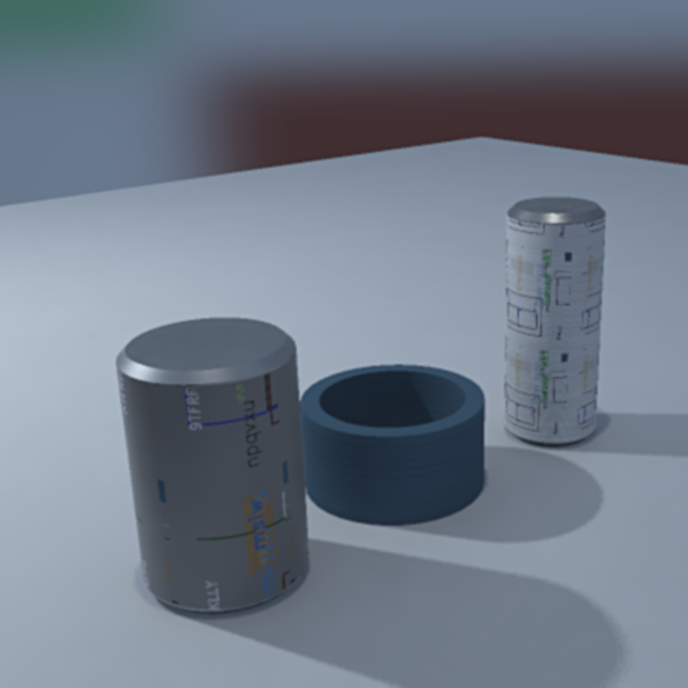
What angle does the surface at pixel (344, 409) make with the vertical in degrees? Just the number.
0
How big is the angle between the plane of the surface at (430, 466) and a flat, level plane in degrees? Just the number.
90
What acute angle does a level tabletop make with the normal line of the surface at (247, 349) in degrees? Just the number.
90
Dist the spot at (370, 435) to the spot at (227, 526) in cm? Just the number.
9
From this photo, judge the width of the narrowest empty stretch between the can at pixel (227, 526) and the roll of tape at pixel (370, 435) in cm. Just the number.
3
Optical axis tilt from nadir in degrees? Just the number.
70
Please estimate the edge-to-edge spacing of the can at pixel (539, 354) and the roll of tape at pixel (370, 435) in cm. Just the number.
3
